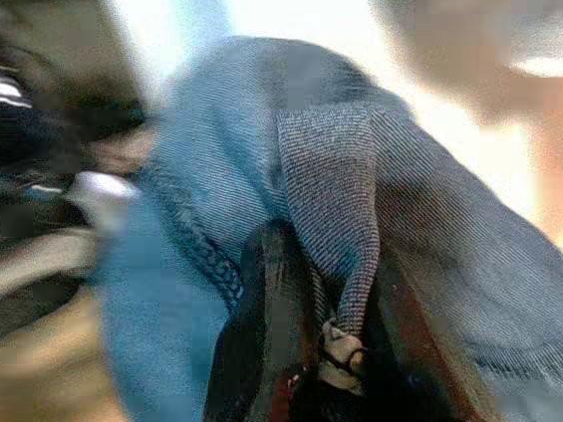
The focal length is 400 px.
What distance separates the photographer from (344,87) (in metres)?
0.112

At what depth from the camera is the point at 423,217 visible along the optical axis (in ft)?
0.330

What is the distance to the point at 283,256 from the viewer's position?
74mm

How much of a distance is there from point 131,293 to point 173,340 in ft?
0.063

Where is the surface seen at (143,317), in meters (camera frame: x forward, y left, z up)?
(0.110, 0.038, -0.029)

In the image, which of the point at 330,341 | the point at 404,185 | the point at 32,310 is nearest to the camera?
the point at 330,341

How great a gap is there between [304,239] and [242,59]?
0.065m

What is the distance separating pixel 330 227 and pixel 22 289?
1.449ft

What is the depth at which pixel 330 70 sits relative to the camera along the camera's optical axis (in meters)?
0.119

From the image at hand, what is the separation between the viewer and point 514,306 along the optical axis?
0.101 meters

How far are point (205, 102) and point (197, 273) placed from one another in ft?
0.154

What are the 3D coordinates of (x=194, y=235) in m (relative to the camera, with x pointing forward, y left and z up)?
(0.105, 0.022, -0.006)

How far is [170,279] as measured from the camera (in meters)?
0.111

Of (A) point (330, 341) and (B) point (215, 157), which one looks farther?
(B) point (215, 157)

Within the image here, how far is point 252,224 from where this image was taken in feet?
0.315

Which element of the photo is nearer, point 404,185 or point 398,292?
point 398,292

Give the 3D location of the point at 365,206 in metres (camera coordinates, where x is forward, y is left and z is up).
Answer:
(0.080, -0.017, 0.001)

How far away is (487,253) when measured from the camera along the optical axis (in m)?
0.103

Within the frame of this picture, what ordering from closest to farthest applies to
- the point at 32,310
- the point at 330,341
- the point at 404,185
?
the point at 330,341 → the point at 404,185 → the point at 32,310

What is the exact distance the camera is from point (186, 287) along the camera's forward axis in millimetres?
109

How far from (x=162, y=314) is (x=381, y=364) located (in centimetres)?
6.7

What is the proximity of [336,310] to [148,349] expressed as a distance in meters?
0.060
